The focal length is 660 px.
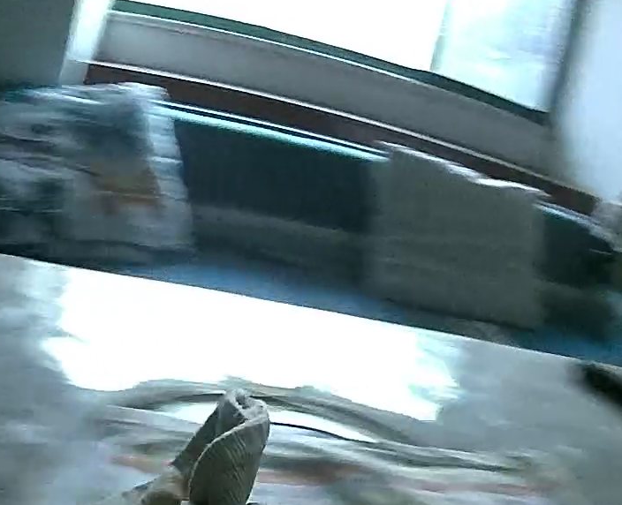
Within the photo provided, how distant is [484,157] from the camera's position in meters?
2.65

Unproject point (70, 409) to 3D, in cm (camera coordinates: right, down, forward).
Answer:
(-15.3, 9.8, 39.0)

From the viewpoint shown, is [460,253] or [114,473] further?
[460,253]

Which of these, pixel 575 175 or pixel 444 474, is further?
pixel 575 175

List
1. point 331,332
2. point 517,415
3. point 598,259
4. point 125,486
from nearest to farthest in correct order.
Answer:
point 125,486, point 517,415, point 331,332, point 598,259

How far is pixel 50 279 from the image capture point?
57.9cm

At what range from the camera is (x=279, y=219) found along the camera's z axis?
2.01 m

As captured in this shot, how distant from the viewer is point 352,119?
242.9 centimetres

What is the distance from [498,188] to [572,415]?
1.53 metres

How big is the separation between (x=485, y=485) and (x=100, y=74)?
2.03 m

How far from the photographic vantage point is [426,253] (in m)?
2.01

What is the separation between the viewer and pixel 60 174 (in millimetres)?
1561

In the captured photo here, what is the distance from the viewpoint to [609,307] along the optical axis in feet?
7.09

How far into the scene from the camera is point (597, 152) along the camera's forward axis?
8.874 feet

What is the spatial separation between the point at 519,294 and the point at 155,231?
3.803ft

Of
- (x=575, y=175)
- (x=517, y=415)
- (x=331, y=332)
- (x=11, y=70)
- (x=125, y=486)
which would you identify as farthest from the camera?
(x=575, y=175)

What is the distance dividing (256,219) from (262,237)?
5.7 centimetres

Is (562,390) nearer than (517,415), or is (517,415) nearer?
(517,415)

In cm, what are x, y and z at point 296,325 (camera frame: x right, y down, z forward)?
(-1.4, 7.0, 63.3)

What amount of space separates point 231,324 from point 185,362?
98 mm

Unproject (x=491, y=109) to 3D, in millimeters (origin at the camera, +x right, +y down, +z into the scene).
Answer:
(840, -677, 2918)

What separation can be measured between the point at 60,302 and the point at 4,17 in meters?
1.65

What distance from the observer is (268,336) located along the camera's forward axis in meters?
0.59
